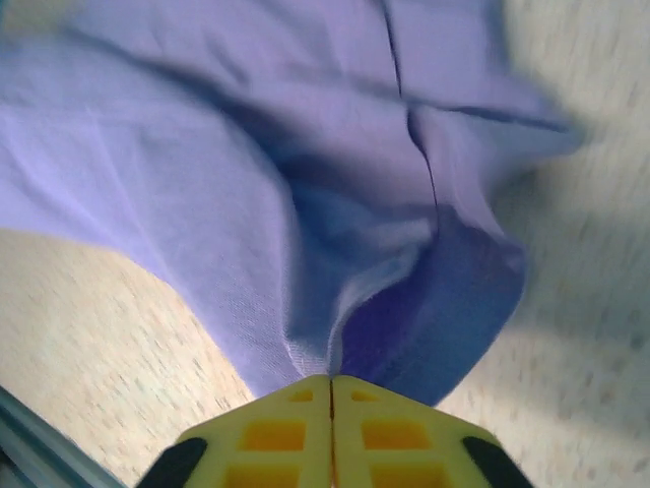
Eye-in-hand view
**How far away does the t-shirt at 305,203 sit from the point where this was shot? No need to be exact.**
21 cm

**If I'm looking through this camera, how far away is point 163,104? No need to be exact.**
26 cm

**Between point 601,109 and the t-shirt at 305,203, how far is it? No need to be exact.**
13 cm

**Camera-to-point 601,109 range? No need to be exact.**
15 cm

